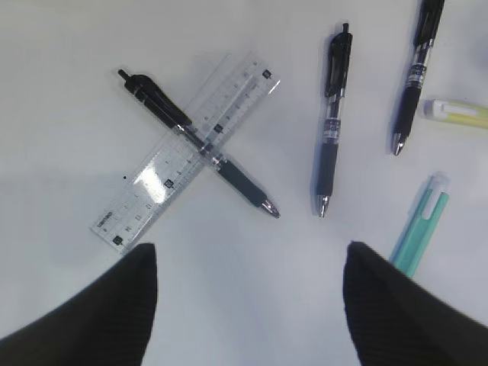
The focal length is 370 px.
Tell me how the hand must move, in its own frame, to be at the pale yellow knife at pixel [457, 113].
16.1 cm right / 0.9 cm up / 18.9 cm forward
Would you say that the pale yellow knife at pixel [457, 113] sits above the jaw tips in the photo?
yes
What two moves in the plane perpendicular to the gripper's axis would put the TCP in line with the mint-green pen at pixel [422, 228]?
12.9 cm right / 6.9 cm down
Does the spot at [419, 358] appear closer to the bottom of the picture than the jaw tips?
yes
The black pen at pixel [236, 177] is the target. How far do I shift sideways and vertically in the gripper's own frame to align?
0.9 cm left / 2.5 cm down
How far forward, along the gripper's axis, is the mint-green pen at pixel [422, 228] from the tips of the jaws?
14.7 cm
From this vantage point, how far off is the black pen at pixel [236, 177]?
26.0 cm
